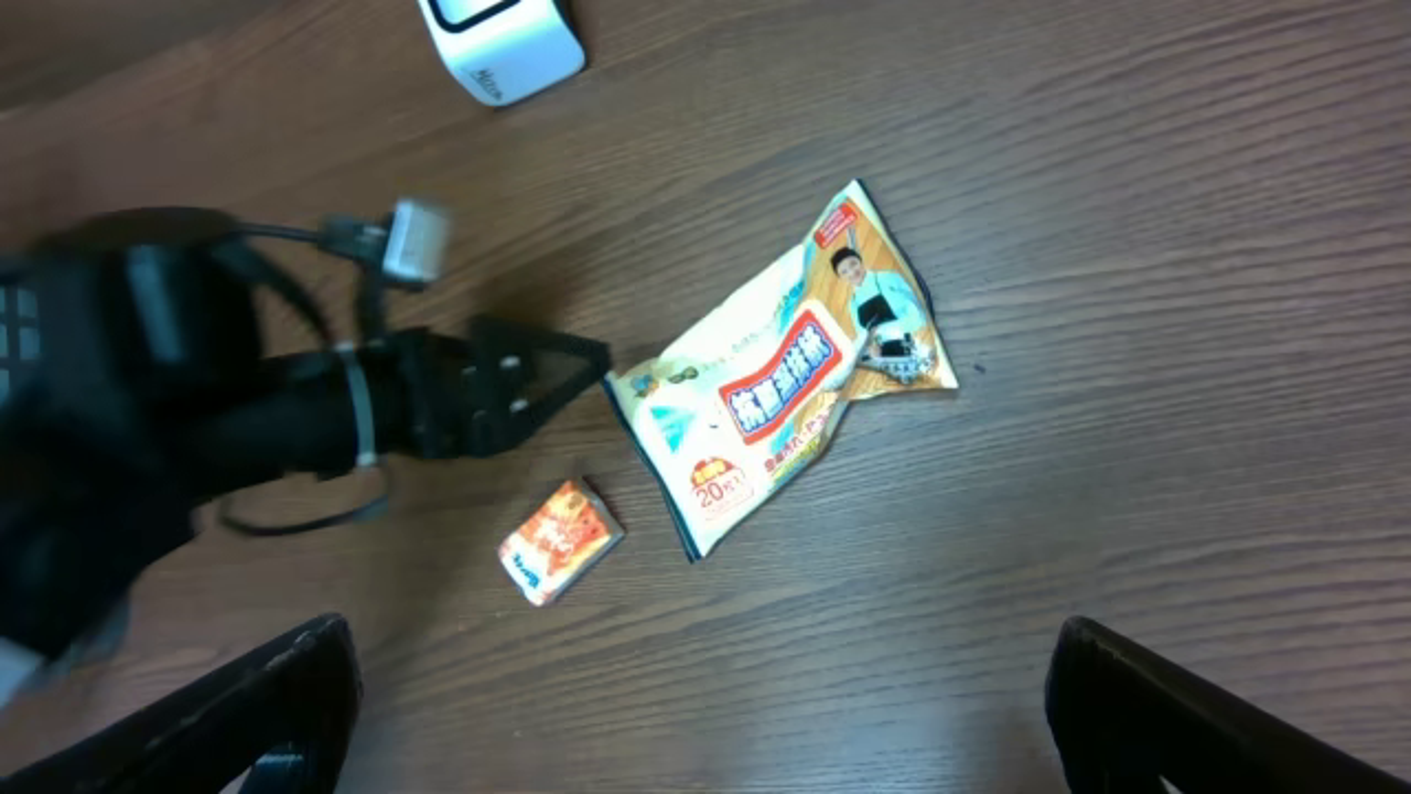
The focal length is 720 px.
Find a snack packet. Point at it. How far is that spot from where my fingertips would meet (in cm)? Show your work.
Where the fingertips would meet: pixel (697, 656), depth ≈ 9.5 cm
Snack packet: pixel (821, 340), depth ≈ 41.2 cm
Ahead = object depth − fingertip depth = 41.2 − 9.5 = 31.7 cm
Right of the fingertips ≈ 7.0 cm
Down from the fingertips ≈ -6.5 cm
Straight-line distance = √(ahead² + right² + down²) = √(31.7² + 7.0² + (-6.5)²) = 33.1 cm
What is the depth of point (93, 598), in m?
0.270
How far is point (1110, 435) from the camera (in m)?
0.404
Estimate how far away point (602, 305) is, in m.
0.504
